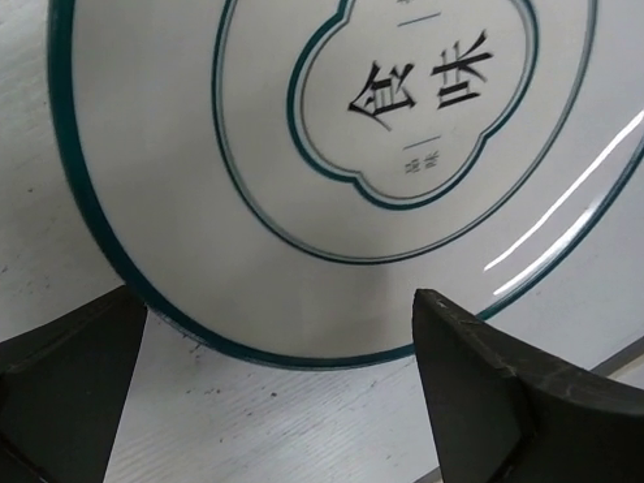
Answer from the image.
How much farther from the camera is pixel column 623, row 25 than pixel column 441, row 391?
2 inches.
How much farther from the camera is pixel column 169, row 449 than pixel column 24, row 255?
2 inches.
Estimate how far from the lens pixel column 240, row 188 is.
6 inches.
How much distance separates the camera from pixel column 53, row 275?
6 inches.
Based on this photo, what's the distance between pixel column 623, row 25 and pixel column 53, row 275?
8 inches.
